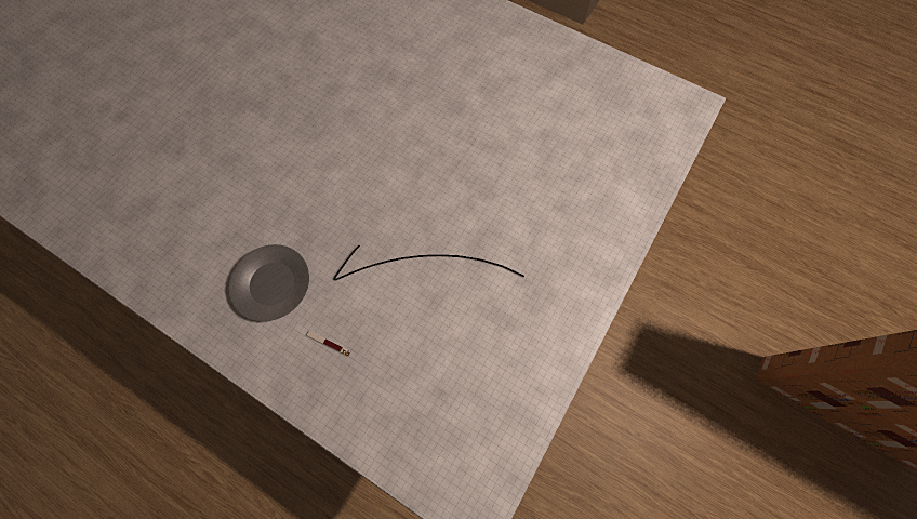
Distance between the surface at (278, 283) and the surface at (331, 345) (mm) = 183
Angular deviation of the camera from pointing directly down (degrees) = 19
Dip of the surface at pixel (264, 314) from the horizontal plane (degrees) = 20
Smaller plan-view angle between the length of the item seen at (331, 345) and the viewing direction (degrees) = 63
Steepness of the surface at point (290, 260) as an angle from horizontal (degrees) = 21
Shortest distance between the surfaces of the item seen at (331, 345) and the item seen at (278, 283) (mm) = 54
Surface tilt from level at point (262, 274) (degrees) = 1
